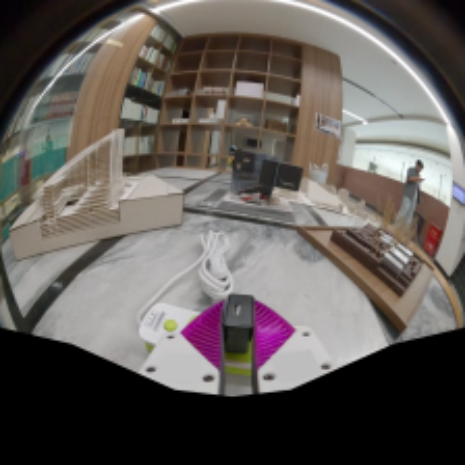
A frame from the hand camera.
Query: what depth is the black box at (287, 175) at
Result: ~0.634 m
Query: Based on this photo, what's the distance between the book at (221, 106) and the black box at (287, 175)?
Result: ~2.415 m
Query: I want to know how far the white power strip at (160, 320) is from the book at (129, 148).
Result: ~2.485 m
